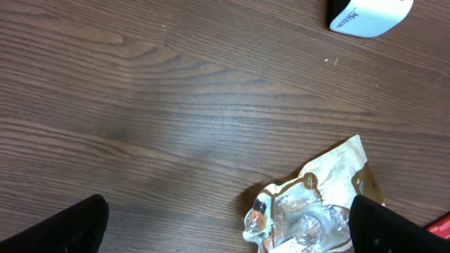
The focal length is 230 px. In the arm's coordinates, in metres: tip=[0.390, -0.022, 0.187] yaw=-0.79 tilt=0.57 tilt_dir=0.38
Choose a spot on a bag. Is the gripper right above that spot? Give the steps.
Bag: pixel (317, 210)
Where the gripper would land: (187, 163)
Gap right in the picture ≈ 0.167 m
Gap up in the picture ≈ -0.063 m
Picture right, in the arm's axes = (cos(yaw), sin(yaw)) = (cos(-0.79), sin(-0.79)) = (0.704, -0.710)
Picture up, in the arm's axes = (-sin(yaw), cos(yaw)) = (0.710, 0.704)
Move = gap right × picture right + gap up × picture up = 0.167 × (0.704, -0.710) + (-0.063) × (0.710, 0.704) = (0.073, -0.163) m
Goal = tip + move = (0.390, -0.022) + (0.073, -0.163) = (0.463, -0.185) m
Distance to move = √(0.073² + (-0.163)²) = 0.179 m
Lined up (within 0.02 m)? 0.179 ≥ 0.02, so no
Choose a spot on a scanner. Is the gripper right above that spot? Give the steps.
Scanner: pixel (369, 14)
Where the gripper would land: (187, 163)
Gap right in the picture ≈ 0.226 m
Gap up in the picture ≈ 0.194 m
Picture right, in the arm's axes = (cos(yaw), sin(yaw)) = (cos(-0.79), sin(-0.79)) = (0.704, -0.710)
Picture up, in the arm's axes = (-sin(yaw), cos(yaw)) = (0.710, 0.704)
Move = gap right × picture right + gap up × picture up = 0.226 × (0.704, -0.710) + 0.194 × (0.710, 0.704) = (0.297, -0.024) m
Goal = tip + move = (0.390, -0.022) + (0.297, -0.024) = (0.687, -0.046) m
Distance to move = √(0.297² + (-0.024)²) = 0.298 m
Lined up (within 0.02 m)? 0.298 ≥ 0.02, so no
